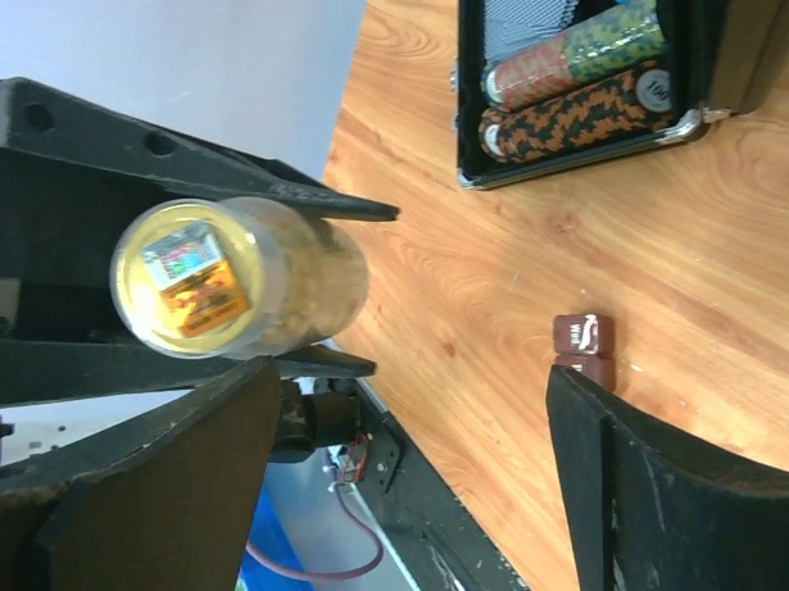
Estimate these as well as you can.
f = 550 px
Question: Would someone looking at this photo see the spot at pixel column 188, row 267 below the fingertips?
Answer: No.

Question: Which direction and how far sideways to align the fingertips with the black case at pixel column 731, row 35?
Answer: 16.1 centimeters right, approximately.

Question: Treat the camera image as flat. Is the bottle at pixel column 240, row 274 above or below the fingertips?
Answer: In the camera image, the bottle at pixel column 240, row 274 is above the fingertips.

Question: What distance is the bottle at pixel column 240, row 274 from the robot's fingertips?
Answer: 5.1 centimeters from the fingertips.

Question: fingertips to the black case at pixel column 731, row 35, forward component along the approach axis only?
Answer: Around 21.0 centimeters to go.

